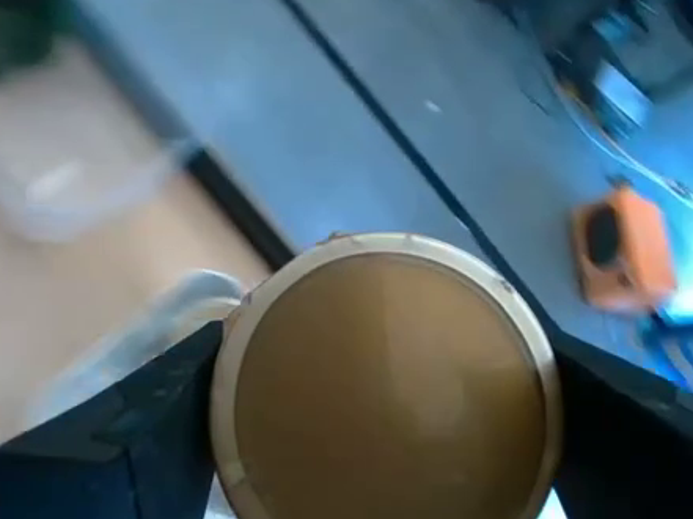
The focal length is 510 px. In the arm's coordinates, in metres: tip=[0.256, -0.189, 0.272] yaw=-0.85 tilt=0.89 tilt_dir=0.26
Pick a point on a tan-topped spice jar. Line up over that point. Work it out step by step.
Tan-topped spice jar: pixel (385, 390)
Where the gripper would land: (378, 348)
Error right in the picture ≈ -0.011 m
Error up in the picture ≈ -0.013 m
Picture right, in the arm's axes = (cos(yaw), sin(yaw)) = (cos(-0.85), sin(-0.85)) = (0.660, -0.751)
Picture up, in the arm's axes = (-sin(yaw), cos(yaw)) = (0.751, 0.660)
Move = error right * picture right + error up * picture up = -0.011 * (0.660, -0.751) + (-0.013) * (0.751, 0.660) = (-0.017, 0.000) m
Goal = tip + move = (0.256, -0.189) + (-0.017, 0.000) = (0.239, -0.189) m
Length of the move = sqrt((-0.017)^2 + 0.000^2) = 0.017 m
Lined up already (within 0.02 m)? 0.017 < 0.02, so yes
